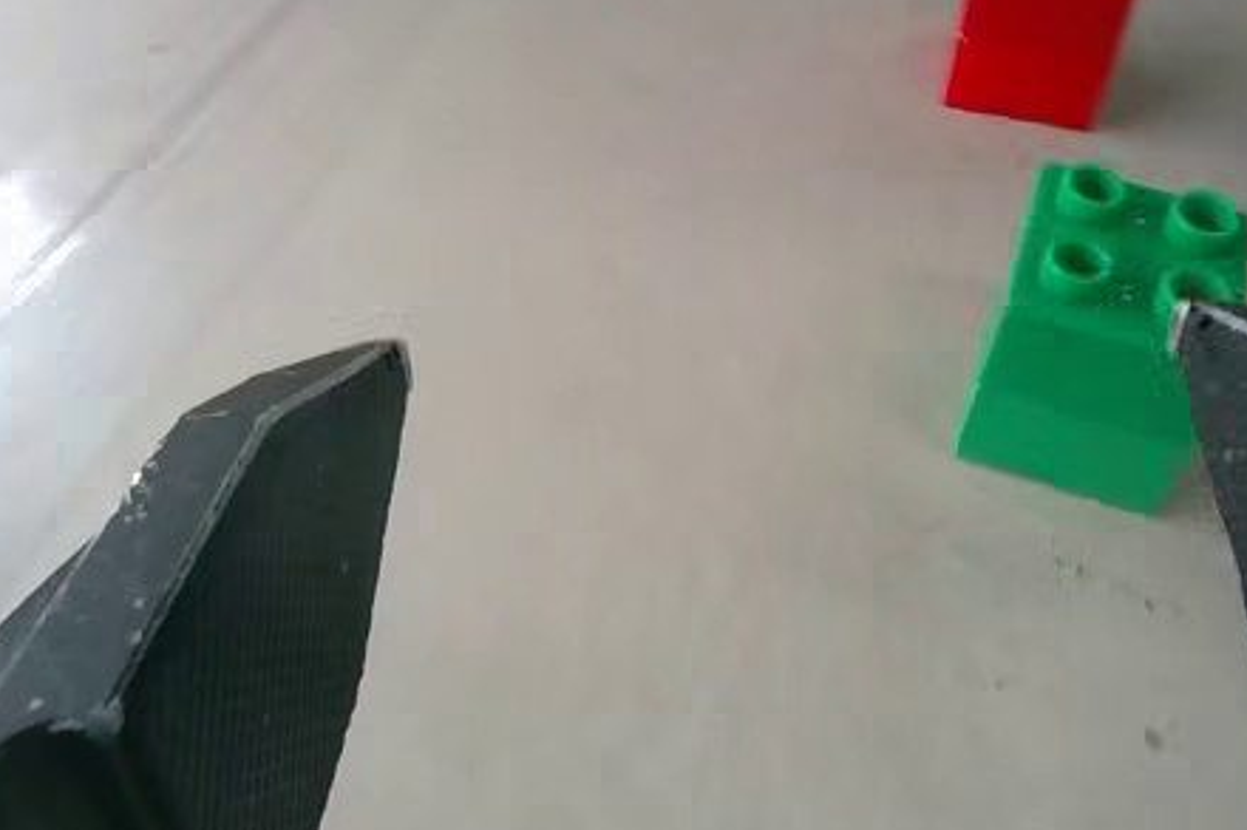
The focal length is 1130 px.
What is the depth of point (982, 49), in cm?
21.2
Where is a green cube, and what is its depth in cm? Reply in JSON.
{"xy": [1078, 406], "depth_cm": 15.3}
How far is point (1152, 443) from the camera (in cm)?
15.2
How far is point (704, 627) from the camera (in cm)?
14.3
